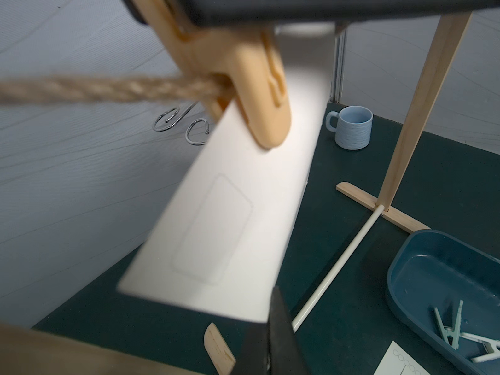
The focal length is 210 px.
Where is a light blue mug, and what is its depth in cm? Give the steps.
Location: (356, 138)
Endpoints: (349, 106), (349, 149)
Apparent size = 149 − 106 = 43 px
True size ≈ 12.2 cm
Distance from the camera = focal length × true size / apparent size = 210 × 12.2 / 43 = 59.6 cm
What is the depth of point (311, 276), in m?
0.420
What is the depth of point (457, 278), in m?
0.375
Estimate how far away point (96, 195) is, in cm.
39.6
